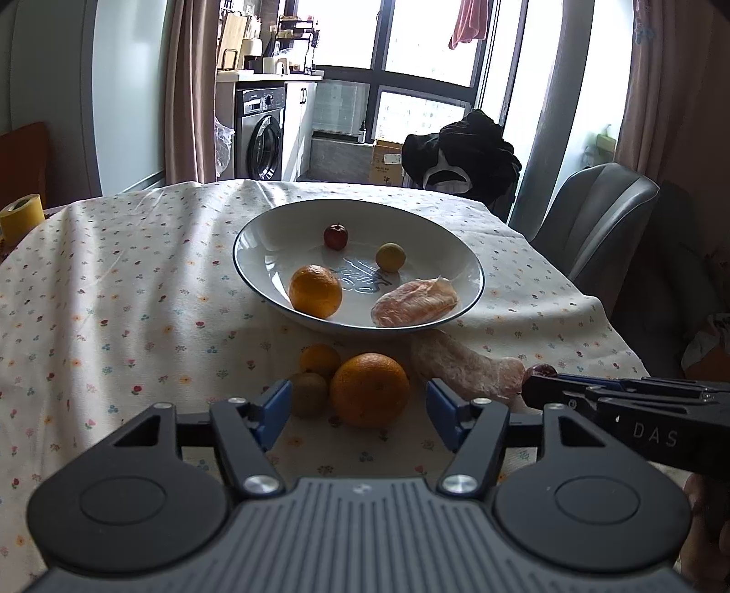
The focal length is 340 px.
The distance from the camera to point (198, 459) comes out to 15 centimeters.
In this image, the depth of point (325, 329) is roughly 21 centimeters.
Seen from the camera, point (338, 148) lies at a depth of 261 centimeters.
The scene depth at point (226, 153) is 136 centimeters.
Straight-line distance, point (338, 148) to point (248, 211): 251 centimeters.
